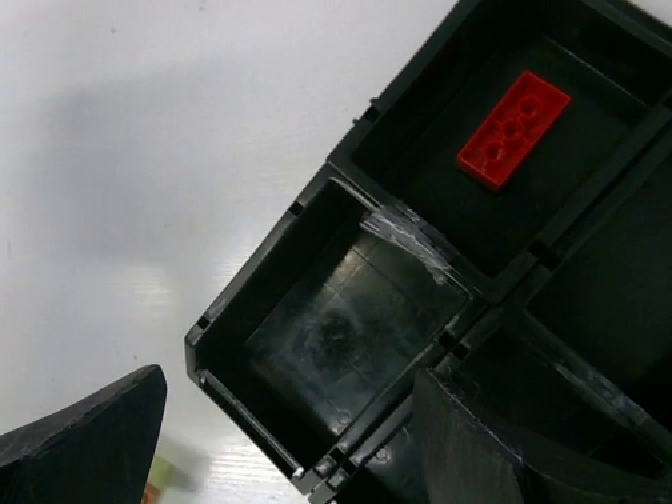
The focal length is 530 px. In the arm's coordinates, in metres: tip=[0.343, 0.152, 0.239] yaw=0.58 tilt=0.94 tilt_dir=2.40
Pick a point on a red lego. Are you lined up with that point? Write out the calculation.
Red lego: pixel (514, 122)
Going straight down, the gripper lands at: (407, 350)
Gap right in the picture ~ 0.069 m
Gap up in the picture ~ 0.138 m
Picture right, in the arm's axes = (cos(yaw), sin(yaw)) = (cos(0.58), sin(0.58)) = (0.836, 0.548)
Picture up, in the arm's axes = (-sin(yaw), cos(yaw)) = (-0.548, 0.836)
Move = gap right * picture right + gap up * picture up = 0.069 * (0.836, 0.548) + 0.138 * (-0.548, 0.836) = (-0.018, 0.153) m
Goal = tip + move = (0.343, 0.152) + (-0.018, 0.153) = (0.325, 0.305) m
Length of the move = sqrt((-0.018)**2 + 0.153**2) = 0.154 m
Lined up (within 0.02 m)? 0.154 >= 0.02, so no
